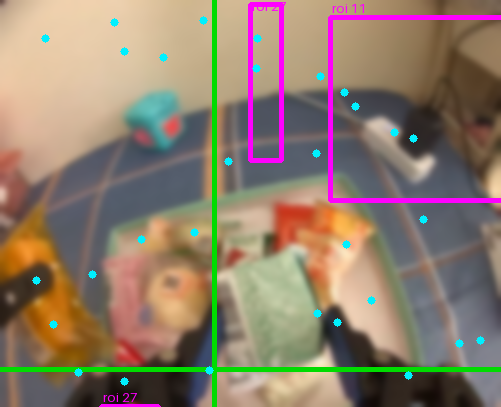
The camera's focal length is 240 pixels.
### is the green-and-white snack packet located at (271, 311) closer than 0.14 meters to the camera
Yes.

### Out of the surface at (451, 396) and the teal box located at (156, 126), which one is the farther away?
The teal box located at (156, 126).

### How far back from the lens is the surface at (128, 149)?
About 0.42 meters.

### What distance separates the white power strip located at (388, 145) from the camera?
About 0.30 meters.

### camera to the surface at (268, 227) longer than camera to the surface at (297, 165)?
No.

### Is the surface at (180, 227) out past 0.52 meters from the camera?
No.

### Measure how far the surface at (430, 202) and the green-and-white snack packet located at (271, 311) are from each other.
About 0.28 meters.

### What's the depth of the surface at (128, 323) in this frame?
About 0.18 meters.

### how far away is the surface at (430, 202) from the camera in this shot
About 0.26 meters.

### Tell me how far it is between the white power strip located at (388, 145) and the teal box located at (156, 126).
About 0.35 meters.

